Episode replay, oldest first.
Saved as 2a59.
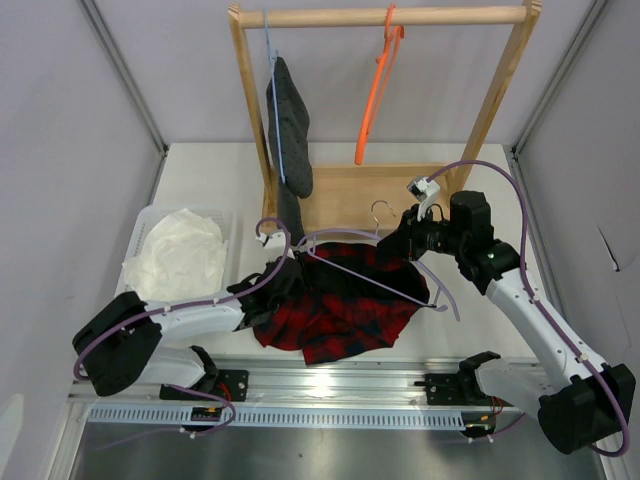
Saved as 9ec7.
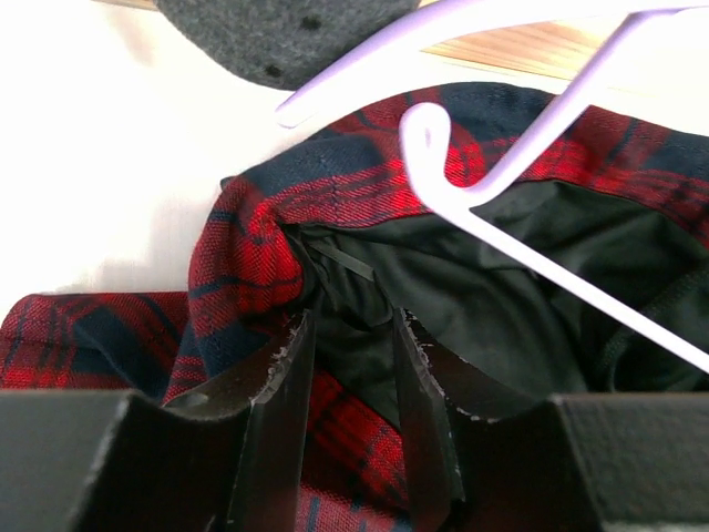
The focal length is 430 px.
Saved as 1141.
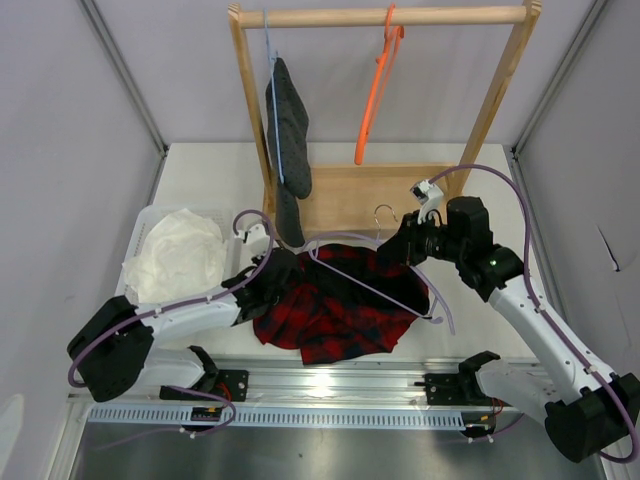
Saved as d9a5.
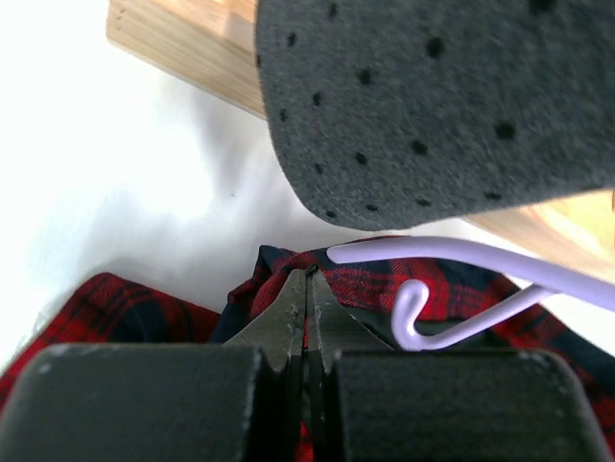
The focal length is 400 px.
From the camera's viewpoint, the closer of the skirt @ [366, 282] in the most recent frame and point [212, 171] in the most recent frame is the skirt @ [366, 282] in the most recent frame.
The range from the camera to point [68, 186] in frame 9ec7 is 16.9 cm.
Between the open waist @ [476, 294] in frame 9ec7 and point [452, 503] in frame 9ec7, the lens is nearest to point [452, 503] in frame 9ec7.
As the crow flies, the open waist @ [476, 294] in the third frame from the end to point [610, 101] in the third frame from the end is 24.4 cm.
